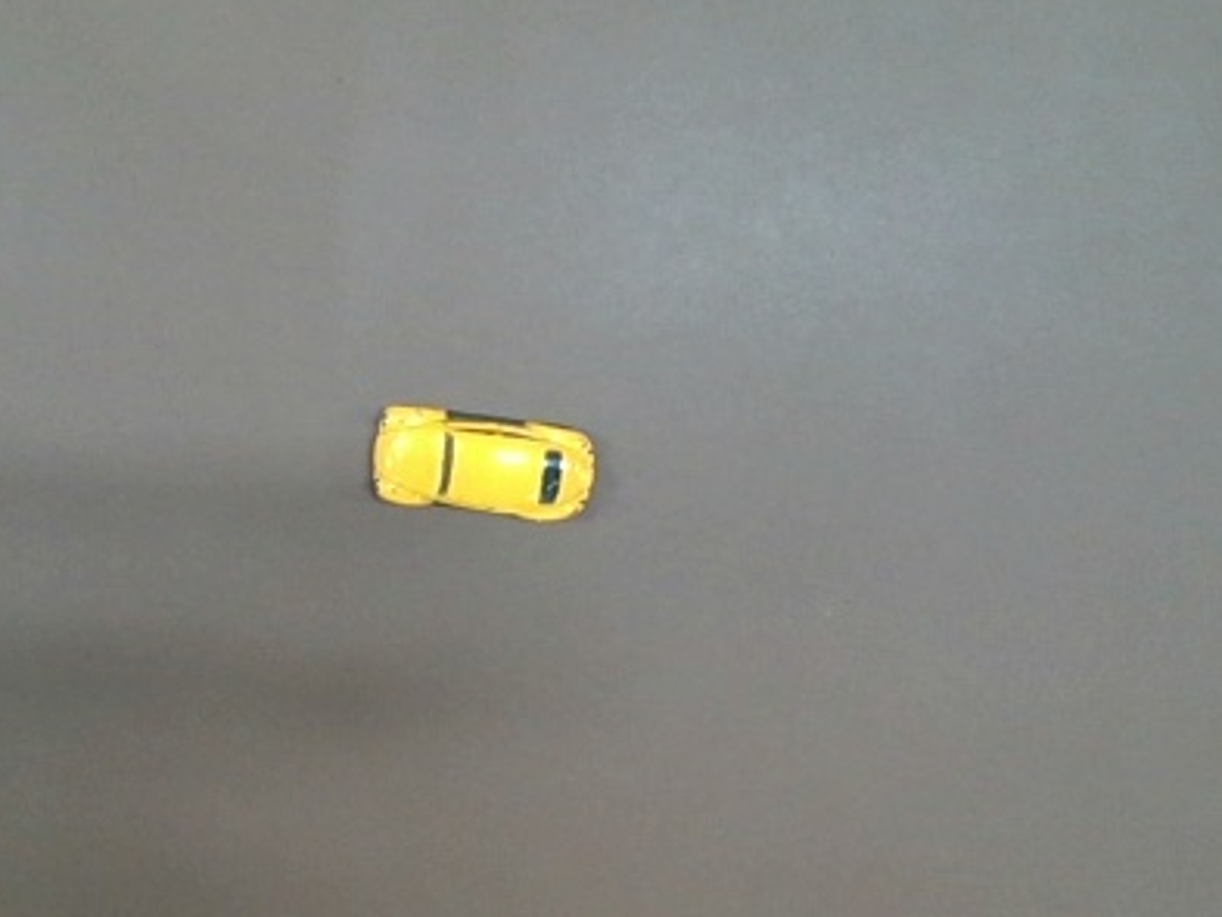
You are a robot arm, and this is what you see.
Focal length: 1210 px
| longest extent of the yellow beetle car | 10.4 centimetres |
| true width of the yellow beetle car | 4.4 centimetres |
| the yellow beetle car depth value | 56.0 centimetres |
